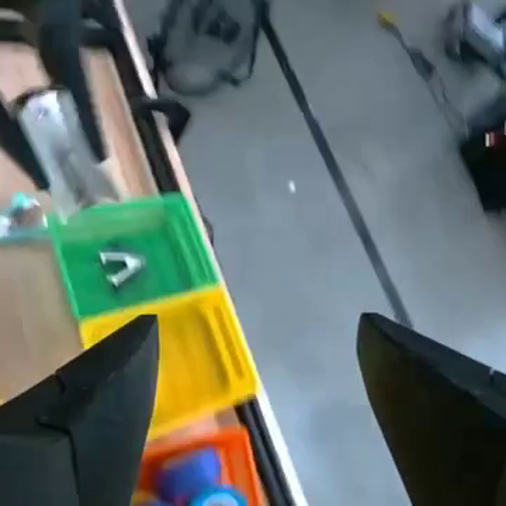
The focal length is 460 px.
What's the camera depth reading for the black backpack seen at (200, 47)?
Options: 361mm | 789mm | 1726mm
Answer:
1726mm
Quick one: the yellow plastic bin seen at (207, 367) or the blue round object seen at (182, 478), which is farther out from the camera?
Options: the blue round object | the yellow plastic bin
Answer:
the yellow plastic bin
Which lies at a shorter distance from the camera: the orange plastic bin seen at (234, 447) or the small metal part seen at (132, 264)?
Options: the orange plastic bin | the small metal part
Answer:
the orange plastic bin
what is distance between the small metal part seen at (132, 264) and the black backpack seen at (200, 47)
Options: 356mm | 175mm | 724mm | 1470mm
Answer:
1470mm
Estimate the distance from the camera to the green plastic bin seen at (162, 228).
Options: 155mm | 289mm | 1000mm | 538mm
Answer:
538mm
